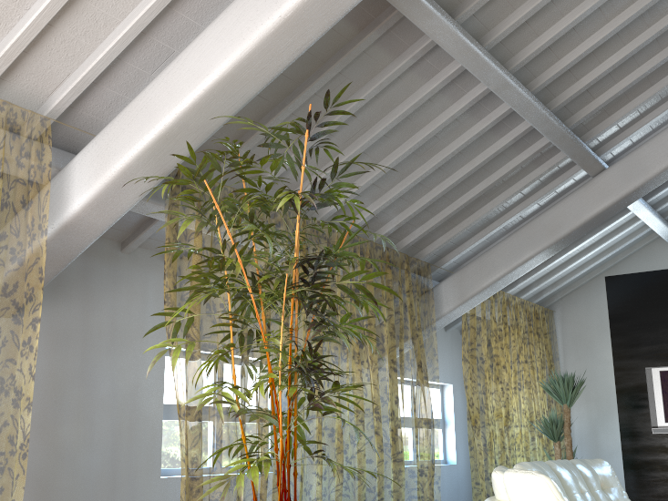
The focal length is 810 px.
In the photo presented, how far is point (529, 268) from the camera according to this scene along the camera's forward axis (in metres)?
7.61

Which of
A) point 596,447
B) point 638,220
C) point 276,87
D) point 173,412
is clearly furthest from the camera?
point 596,447

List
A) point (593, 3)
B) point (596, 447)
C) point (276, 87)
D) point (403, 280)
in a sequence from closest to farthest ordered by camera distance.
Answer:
point (276, 87), point (593, 3), point (596, 447), point (403, 280)

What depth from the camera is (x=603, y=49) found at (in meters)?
6.06

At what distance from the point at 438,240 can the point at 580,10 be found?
9.07 feet

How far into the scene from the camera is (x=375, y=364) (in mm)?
13142

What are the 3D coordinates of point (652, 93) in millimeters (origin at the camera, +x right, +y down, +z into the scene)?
(2649, -1312, 6817)

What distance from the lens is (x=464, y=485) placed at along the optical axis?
380 inches

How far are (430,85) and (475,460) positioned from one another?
1192 centimetres

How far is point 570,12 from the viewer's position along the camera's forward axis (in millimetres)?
5496

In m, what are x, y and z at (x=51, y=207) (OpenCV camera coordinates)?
(-1.53, -0.23, 4.34)

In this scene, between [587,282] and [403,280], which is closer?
[587,282]

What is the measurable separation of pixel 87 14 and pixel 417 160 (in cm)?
309

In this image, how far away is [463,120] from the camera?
241 inches

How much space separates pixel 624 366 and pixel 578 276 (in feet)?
6.86

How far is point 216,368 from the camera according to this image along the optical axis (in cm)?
403

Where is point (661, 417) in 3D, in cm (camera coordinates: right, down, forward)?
(318, 163, 798)

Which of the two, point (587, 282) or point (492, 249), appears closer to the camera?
point (492, 249)

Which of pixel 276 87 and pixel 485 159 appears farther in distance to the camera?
pixel 485 159

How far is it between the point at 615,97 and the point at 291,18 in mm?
3836

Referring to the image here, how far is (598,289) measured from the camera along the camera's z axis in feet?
33.7

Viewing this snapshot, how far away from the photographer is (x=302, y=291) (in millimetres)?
3734

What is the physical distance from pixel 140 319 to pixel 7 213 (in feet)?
13.7
